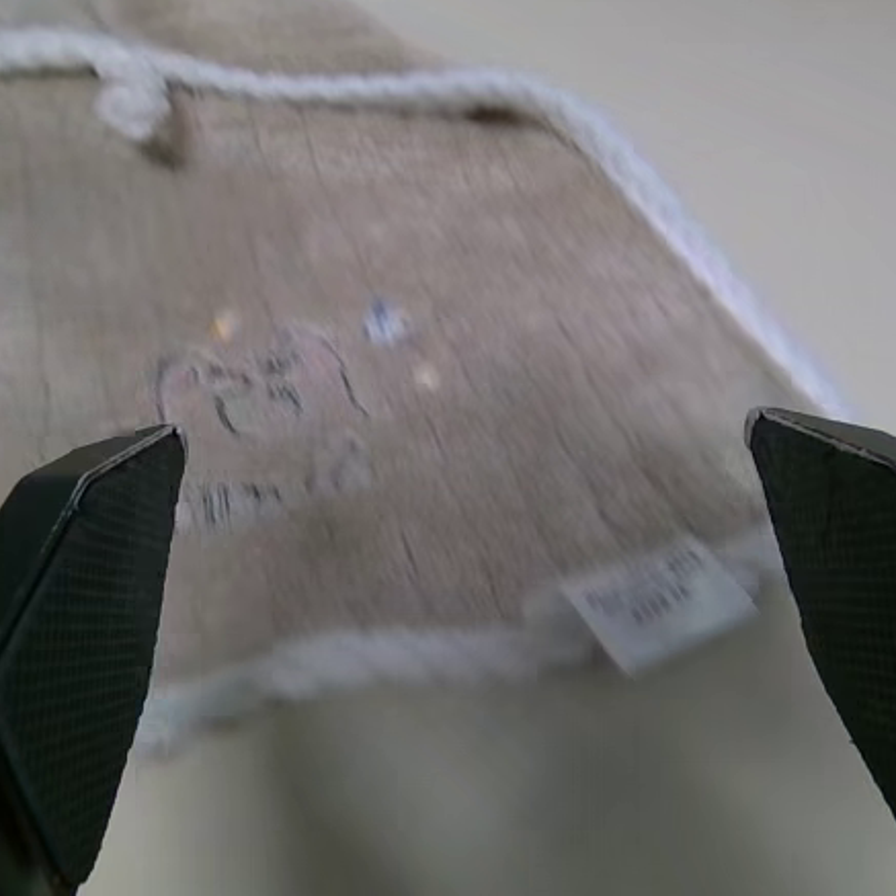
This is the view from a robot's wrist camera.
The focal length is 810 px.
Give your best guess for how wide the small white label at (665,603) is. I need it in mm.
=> ~17 millimetres
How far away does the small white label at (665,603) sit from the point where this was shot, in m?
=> ~0.137 metres
